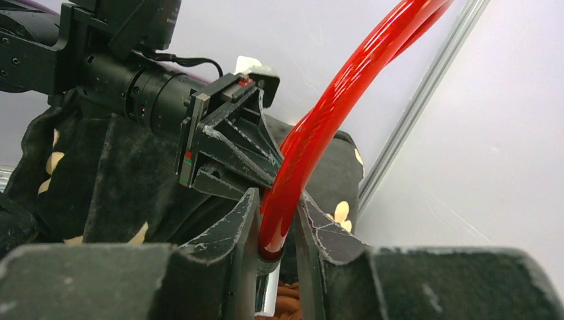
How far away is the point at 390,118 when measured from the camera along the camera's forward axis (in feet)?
2.597

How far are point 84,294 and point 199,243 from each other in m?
0.049

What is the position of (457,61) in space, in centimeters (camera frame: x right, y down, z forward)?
(43.9, -24.5, 70.6)

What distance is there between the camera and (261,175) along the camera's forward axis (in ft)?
0.668

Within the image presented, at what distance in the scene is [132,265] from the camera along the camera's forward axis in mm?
33

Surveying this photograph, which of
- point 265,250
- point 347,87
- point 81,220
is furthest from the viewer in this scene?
point 81,220

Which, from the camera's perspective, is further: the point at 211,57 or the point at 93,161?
the point at 211,57

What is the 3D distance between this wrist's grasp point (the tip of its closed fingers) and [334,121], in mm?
59

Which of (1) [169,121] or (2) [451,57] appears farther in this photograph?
(2) [451,57]

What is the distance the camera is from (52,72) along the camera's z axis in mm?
212

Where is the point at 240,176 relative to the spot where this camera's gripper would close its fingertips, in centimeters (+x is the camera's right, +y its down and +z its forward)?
(-2.8, -0.5, 6.3)

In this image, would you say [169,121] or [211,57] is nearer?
[169,121]

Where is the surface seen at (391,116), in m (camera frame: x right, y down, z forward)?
(0.305, -0.123, 0.790)

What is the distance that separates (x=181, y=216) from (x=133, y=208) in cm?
7.1

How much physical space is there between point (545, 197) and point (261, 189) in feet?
1.855

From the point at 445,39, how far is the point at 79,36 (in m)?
0.781

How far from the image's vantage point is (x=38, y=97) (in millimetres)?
539

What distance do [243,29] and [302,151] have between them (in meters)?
0.550

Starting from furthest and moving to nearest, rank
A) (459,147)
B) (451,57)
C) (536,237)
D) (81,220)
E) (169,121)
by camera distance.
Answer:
(451,57), (459,147), (536,237), (81,220), (169,121)

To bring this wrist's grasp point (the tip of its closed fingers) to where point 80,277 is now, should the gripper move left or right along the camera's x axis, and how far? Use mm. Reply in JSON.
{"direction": "left", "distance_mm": 21}

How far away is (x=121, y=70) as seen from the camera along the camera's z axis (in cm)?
22.9

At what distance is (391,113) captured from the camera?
785 mm

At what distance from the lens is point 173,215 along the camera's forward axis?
44.5 cm

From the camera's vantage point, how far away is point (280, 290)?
0.527 meters

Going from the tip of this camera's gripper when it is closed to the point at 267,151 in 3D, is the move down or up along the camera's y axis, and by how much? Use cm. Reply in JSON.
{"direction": "up", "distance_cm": 2.4}

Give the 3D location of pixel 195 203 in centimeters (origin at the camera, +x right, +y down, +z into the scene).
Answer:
(-13.5, 6.6, 45.3)

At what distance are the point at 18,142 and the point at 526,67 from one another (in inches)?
40.13
